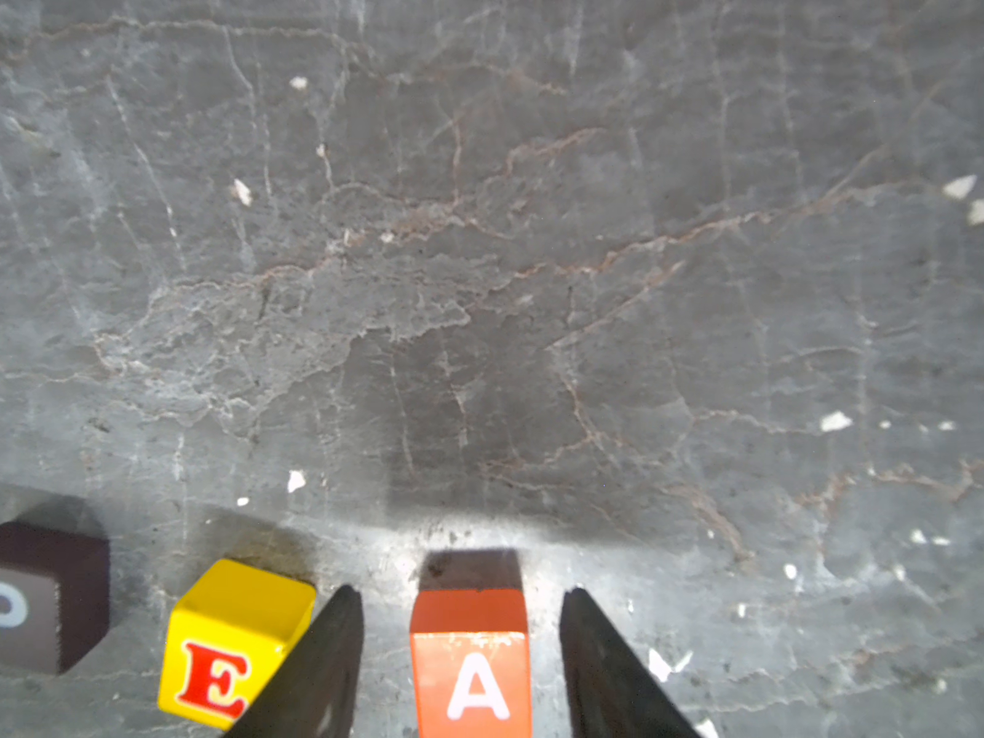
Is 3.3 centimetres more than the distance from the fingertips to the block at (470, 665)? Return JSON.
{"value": true}
